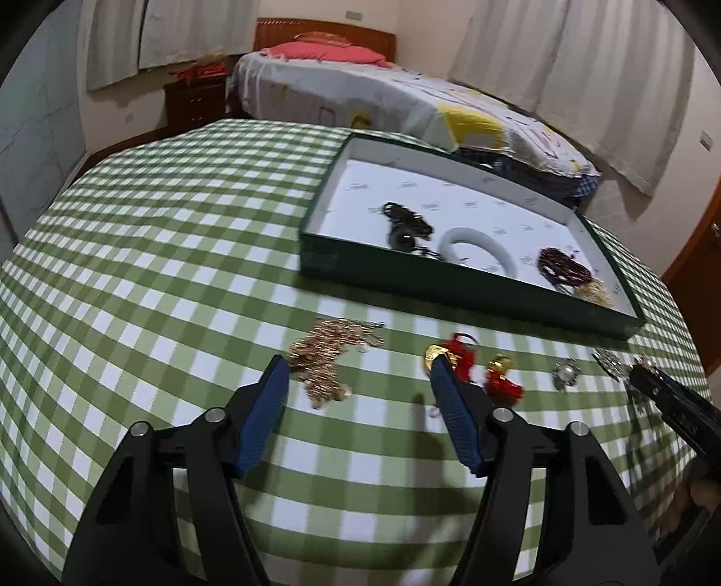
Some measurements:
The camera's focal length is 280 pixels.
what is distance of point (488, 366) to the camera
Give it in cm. 15.0
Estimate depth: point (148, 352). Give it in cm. 11.7
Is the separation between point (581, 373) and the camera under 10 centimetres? no
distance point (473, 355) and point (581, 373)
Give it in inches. 4.1
